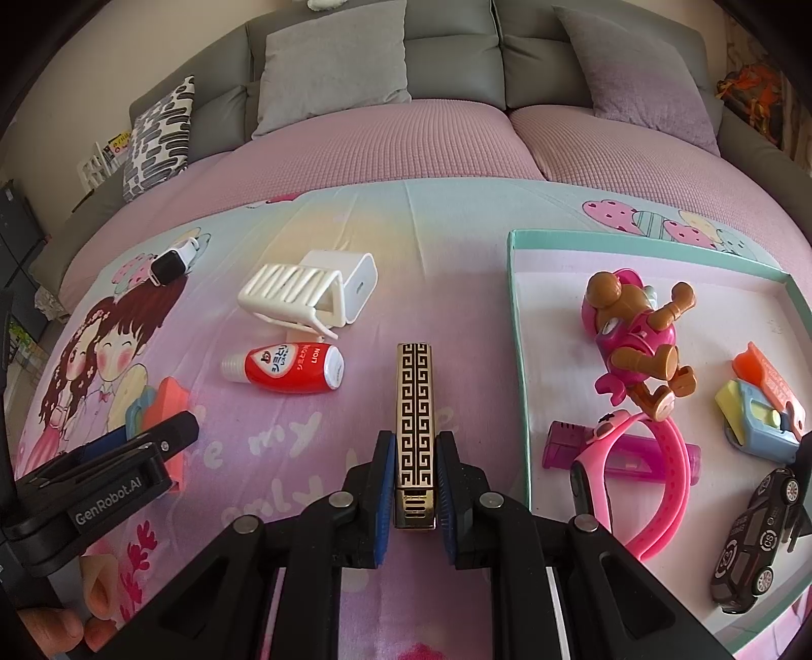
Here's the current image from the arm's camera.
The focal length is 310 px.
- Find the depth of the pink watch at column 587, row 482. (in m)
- Approximately 0.086 m.
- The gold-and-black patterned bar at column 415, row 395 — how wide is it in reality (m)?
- Something like 0.014 m.
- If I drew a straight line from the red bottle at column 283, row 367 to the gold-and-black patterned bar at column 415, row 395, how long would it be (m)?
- Roughly 0.068 m.
